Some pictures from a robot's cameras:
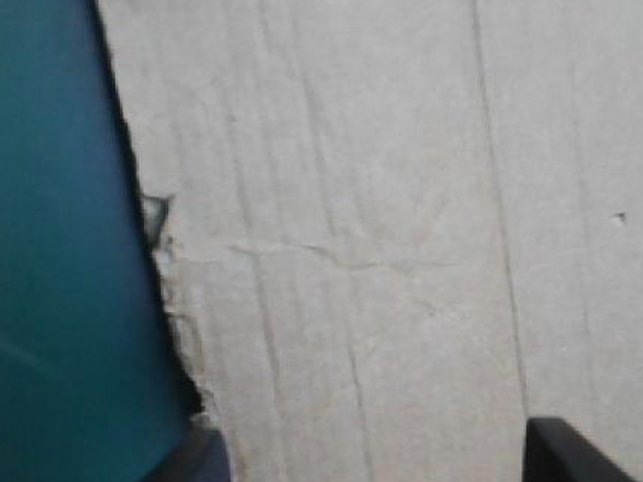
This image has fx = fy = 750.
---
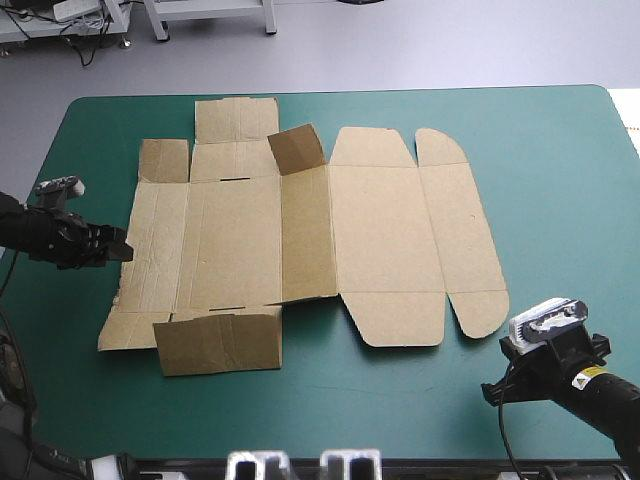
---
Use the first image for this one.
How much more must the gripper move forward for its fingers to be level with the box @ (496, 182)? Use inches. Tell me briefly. Depth-wise, along the approach, the box @ (496, 182) lies in front of the fingers by 4.4 inches.
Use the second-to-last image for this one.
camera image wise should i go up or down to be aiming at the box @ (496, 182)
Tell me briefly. In the gripper's camera frame, the direction toward the box @ (496, 182) is up.
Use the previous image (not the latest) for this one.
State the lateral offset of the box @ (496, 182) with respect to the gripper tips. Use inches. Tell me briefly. The left/right gap between the gripper fingers and the box @ (496, 182) measures 1.4 inches right.
